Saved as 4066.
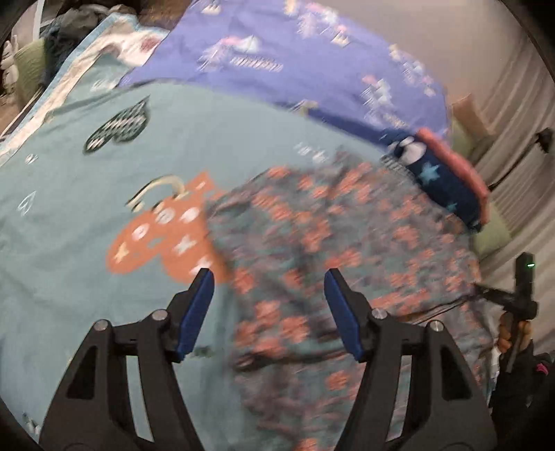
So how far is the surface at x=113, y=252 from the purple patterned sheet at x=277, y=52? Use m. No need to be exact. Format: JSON {"estimate_m": 0.80}
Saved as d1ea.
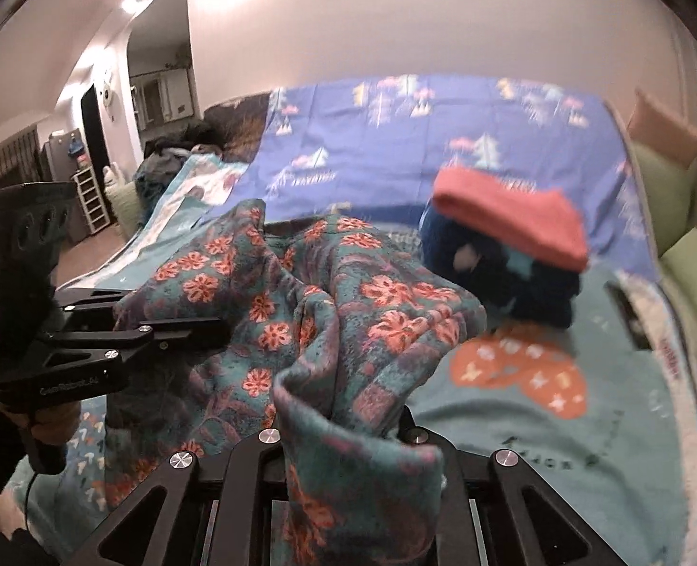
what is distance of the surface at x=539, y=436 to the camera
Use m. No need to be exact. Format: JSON {"estimate_m": 0.17}
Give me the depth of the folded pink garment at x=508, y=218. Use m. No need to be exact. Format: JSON {"estimate_m": 0.26}
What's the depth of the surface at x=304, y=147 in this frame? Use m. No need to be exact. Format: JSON {"estimate_m": 1.07}
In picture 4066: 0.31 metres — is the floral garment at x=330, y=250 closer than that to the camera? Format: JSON {"estimate": true}
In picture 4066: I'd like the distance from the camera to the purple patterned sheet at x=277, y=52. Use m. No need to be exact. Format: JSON {"estimate_m": 0.60}
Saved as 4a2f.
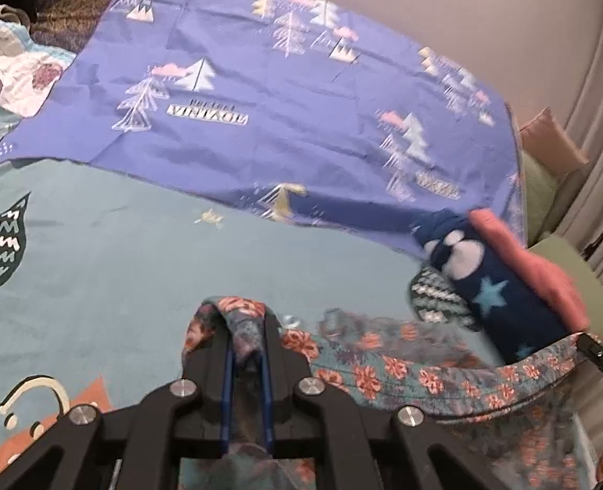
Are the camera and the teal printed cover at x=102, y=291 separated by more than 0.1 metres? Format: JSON {"estimate": true}
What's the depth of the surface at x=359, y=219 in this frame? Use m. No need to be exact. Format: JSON {"estimate_m": 0.58}
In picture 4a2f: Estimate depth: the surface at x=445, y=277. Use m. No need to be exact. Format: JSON {"estimate_m": 0.47}
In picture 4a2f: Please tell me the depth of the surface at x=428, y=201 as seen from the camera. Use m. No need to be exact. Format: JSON {"estimate_m": 0.74}
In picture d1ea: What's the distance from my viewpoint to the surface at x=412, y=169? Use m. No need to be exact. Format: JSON {"estimate_m": 0.79}
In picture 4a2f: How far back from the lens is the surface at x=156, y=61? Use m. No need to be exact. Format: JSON {"estimate_m": 0.64}
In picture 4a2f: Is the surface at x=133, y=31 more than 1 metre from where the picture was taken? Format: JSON {"estimate": false}
